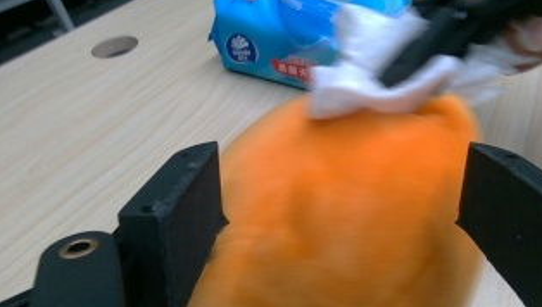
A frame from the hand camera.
- farther of the toy seen at (340,219) and the point at (478,73): the point at (478,73)
- depth of the point at (437,247): 4.1 inches
- more remote of the point at (311,150) and the point at (261,7): the point at (261,7)
- less depth (the point at (468,226) vs the point at (237,30)): the point at (468,226)
- d(the point at (261,200), the toy seen at (340,219)): 1.0 inches
